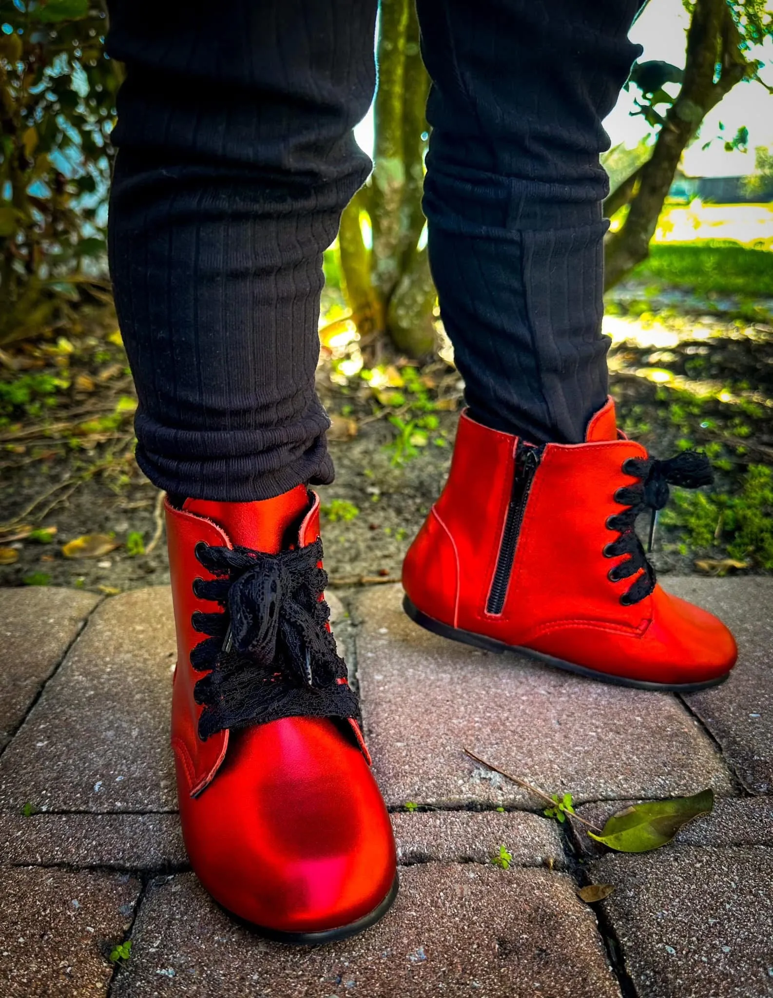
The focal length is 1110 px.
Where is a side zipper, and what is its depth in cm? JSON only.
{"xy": [513, 522], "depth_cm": 51.7}
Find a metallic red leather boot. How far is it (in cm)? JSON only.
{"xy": [270, 724], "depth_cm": 42.5}
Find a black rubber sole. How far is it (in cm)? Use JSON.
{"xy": [550, 659], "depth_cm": 53.4}
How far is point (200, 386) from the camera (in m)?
0.40
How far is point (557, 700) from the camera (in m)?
0.52
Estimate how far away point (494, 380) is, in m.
0.50
